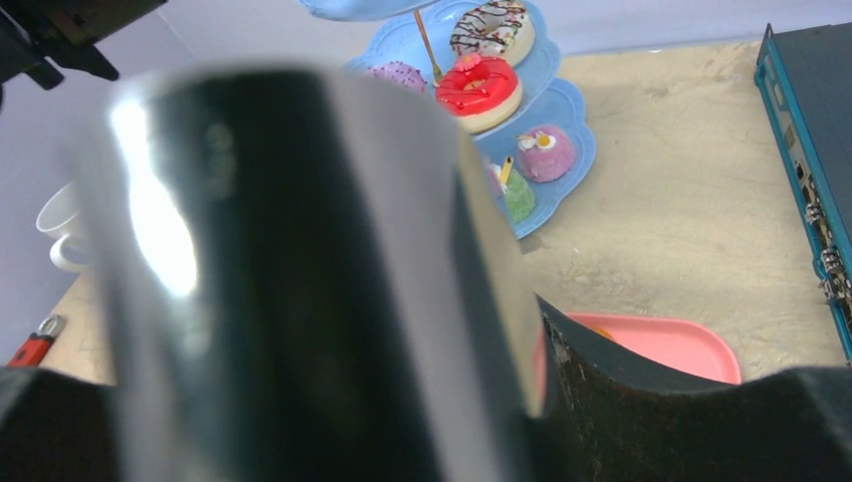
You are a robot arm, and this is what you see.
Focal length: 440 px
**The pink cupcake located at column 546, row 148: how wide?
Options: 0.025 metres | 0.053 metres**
0.053 metres

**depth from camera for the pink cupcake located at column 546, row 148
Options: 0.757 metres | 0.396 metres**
0.396 metres

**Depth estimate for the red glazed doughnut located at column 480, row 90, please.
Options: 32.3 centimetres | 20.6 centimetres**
32.3 centimetres

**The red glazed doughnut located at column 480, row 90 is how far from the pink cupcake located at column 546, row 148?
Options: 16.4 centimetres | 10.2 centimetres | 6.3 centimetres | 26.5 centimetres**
10.2 centimetres

